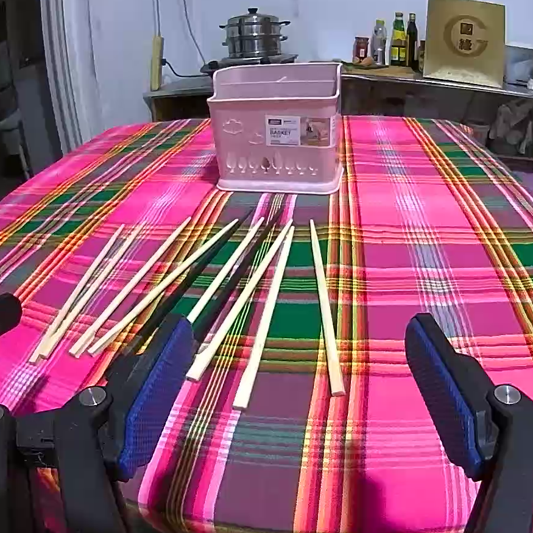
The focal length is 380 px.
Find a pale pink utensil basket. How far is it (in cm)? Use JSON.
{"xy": [276, 128], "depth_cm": 39.7}
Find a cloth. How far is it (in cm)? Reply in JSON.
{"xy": [303, 491], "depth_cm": 14.3}
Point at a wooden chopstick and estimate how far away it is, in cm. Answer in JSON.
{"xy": [242, 397], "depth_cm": 19.1}
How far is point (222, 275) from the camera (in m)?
0.292
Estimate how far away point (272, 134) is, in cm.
40.2
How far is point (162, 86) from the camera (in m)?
1.514
